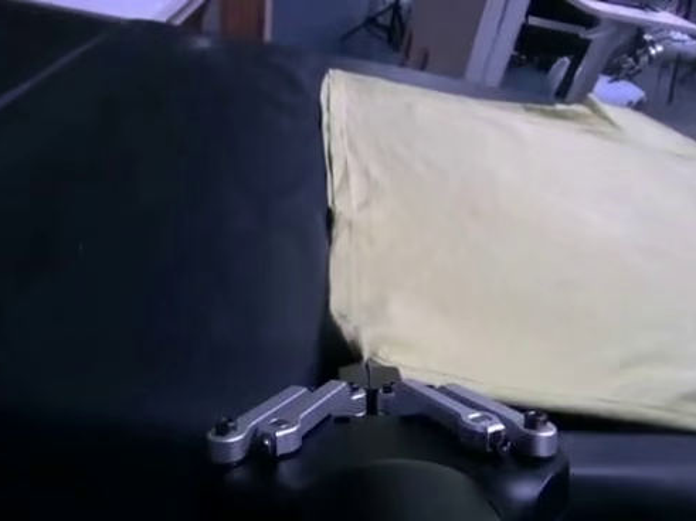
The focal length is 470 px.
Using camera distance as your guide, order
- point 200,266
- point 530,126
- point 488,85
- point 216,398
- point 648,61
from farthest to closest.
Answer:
point 648,61 → point 488,85 → point 530,126 → point 200,266 → point 216,398

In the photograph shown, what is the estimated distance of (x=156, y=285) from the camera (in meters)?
0.294

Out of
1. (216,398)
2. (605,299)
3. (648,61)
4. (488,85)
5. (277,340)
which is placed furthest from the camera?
(648,61)

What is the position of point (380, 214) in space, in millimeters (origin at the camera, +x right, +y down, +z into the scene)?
(27, -39, 391)

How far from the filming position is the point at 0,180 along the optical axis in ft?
1.119

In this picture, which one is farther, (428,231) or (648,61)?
(648,61)

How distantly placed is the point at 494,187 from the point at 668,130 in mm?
390

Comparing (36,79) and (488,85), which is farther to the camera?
(488,85)

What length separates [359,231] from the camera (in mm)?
370

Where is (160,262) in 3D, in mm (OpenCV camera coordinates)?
(-124, 1, 309)

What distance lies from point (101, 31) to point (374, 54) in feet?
9.304

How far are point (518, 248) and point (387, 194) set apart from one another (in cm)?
12.0

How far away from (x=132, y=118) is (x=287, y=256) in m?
0.234

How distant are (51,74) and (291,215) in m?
0.322

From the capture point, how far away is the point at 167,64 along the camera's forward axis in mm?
540

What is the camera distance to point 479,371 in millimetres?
287

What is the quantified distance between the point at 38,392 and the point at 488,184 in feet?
1.297

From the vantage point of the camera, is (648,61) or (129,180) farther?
(648,61)

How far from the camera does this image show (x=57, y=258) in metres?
0.295

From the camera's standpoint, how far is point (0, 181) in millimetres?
341

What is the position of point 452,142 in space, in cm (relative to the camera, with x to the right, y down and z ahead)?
(11.6, -13.0, 51.2)

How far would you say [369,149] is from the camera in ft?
1.542

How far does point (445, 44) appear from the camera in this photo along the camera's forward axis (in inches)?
55.36
